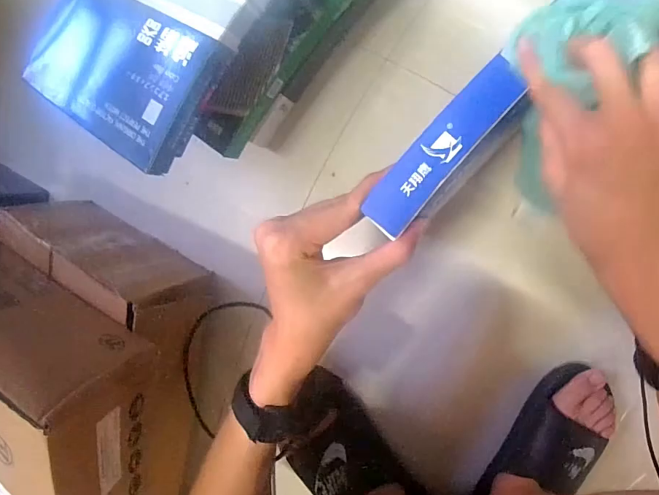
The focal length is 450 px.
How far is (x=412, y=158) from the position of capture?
271 mm

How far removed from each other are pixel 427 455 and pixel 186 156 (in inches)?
19.18

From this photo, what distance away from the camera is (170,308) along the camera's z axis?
47.8 cm

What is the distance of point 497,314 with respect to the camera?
0.488 m

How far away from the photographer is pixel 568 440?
419mm

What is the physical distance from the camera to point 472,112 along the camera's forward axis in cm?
26.1

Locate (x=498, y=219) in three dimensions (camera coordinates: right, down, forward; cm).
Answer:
(18.8, -3.3, 47.8)

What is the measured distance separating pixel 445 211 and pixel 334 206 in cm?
24.3

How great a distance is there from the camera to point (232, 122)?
1.391 feet

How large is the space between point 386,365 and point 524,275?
0.639ft

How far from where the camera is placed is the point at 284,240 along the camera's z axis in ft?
0.891

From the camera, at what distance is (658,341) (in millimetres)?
223

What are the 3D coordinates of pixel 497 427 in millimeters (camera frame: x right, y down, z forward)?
(197, 221, 490)

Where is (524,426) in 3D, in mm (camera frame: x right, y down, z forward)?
(224, 216, 468)

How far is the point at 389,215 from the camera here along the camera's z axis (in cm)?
27.6
